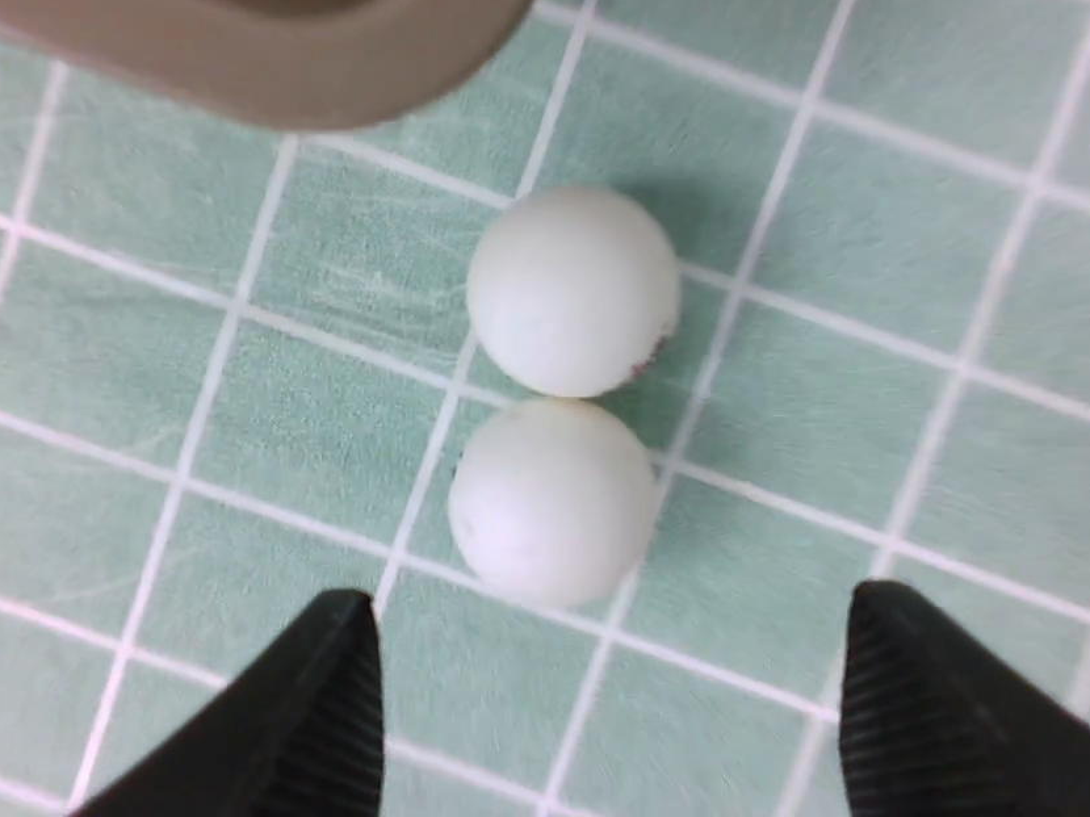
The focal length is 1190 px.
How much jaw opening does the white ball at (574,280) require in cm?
About 4.0 centimeters.
